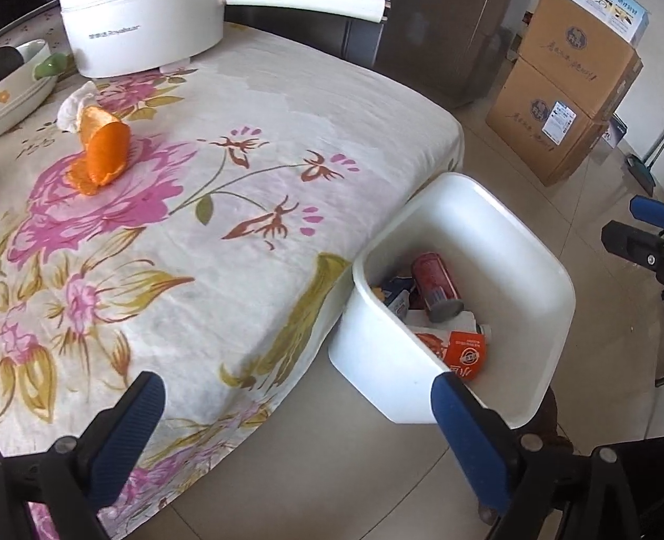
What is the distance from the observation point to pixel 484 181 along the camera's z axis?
2.562 ft

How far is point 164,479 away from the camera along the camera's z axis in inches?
6.19

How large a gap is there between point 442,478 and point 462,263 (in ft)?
1.104

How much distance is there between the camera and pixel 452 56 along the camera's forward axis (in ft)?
2.006

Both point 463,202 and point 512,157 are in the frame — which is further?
point 512,157

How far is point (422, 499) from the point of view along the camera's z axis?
0.397 metres

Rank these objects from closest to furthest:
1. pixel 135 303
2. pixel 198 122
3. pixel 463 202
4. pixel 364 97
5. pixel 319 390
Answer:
pixel 135 303 < pixel 198 122 < pixel 364 97 < pixel 463 202 < pixel 319 390

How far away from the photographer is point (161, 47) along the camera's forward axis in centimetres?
26.8

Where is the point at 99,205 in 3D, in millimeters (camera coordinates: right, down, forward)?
(-170, -51, 191)

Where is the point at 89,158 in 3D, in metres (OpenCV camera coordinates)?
(-0.183, -0.089, 0.186)

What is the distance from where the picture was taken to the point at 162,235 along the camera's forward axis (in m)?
0.187

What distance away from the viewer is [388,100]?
0.320 m

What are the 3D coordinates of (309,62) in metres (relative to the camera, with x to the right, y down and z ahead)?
(-0.022, -0.260, 0.346)

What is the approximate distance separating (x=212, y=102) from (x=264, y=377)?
0.841ft

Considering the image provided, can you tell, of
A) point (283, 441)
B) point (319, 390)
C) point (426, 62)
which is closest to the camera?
point (283, 441)

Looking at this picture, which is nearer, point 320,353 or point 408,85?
point 320,353

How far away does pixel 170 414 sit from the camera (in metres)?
0.142

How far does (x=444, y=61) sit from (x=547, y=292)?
22.78 inches

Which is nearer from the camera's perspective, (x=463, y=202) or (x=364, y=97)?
(x=364, y=97)

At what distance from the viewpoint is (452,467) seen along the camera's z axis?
1.408ft

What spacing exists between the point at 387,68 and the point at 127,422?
60.5 cm

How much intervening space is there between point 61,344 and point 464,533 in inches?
23.81

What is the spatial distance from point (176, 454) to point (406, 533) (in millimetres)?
422
